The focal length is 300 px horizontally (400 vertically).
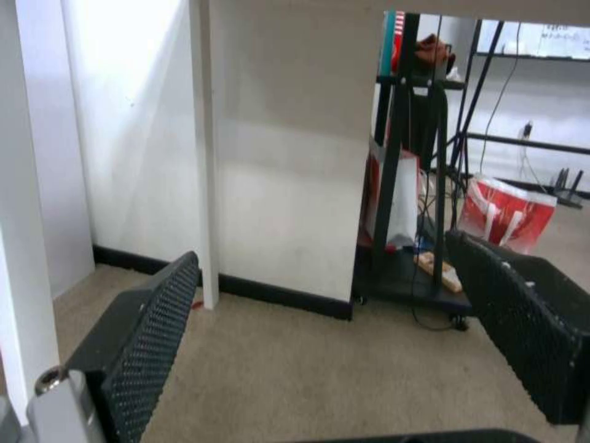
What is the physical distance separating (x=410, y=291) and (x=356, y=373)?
314mm

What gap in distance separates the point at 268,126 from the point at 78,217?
0.66 meters

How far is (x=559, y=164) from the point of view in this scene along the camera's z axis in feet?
8.34

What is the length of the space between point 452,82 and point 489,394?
65.9 centimetres

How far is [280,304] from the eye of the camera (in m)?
0.98

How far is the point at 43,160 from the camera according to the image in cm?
81.8

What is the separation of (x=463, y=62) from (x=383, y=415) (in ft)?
7.91

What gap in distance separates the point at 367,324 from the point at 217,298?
0.48m

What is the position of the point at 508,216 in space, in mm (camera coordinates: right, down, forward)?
(838, -33, 1162)

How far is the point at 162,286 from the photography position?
0.09 metres

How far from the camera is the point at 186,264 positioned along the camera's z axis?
0.10 meters

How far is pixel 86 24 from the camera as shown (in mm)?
852

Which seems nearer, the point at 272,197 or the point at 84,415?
the point at 84,415

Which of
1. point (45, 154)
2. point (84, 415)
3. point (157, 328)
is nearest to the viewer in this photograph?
point (84, 415)

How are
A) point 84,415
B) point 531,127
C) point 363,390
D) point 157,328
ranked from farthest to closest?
1. point 531,127
2. point 363,390
3. point 157,328
4. point 84,415

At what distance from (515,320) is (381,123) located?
3.840 ft

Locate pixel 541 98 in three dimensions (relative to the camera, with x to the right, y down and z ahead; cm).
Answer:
(205.7, -81.1, 246.5)

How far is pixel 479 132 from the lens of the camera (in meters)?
2.63

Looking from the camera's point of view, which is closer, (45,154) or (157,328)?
(157,328)

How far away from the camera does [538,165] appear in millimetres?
2580

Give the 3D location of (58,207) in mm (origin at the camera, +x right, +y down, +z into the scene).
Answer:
(-701, -47, 877)

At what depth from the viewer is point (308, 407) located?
693mm

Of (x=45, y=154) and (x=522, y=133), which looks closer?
(x=45, y=154)
